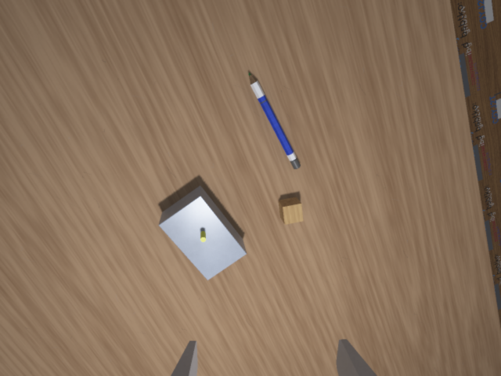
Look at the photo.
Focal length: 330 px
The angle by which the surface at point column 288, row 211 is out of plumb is 90 deg.
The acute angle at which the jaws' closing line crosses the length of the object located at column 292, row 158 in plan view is 60 deg.
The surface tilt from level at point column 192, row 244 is 0 deg.
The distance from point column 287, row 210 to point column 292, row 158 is 6 centimeters.
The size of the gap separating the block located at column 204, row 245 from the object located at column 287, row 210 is 6 centimeters.
